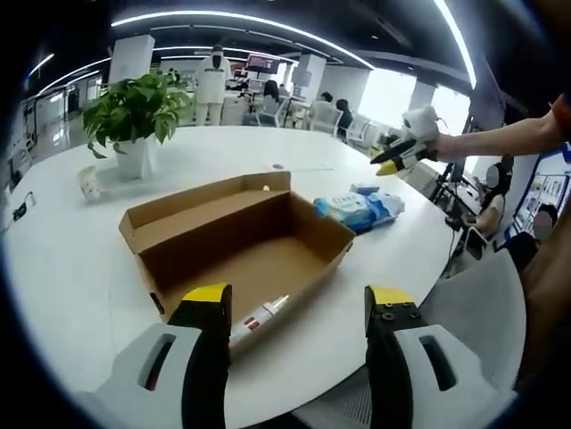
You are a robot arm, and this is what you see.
i need the depth for the open box at 241,234
A rough figure will do. Tell me briefly.
Answer: Around 0.3 metres.
i need the depth for the point at 268,67
A rough figure will do. Tell me briefly.
Answer: Around 2.8 metres.
i need the depth for the point at 375,74
A rough figure will do. Tell me briefly.
Answer: Around 4.6 metres.
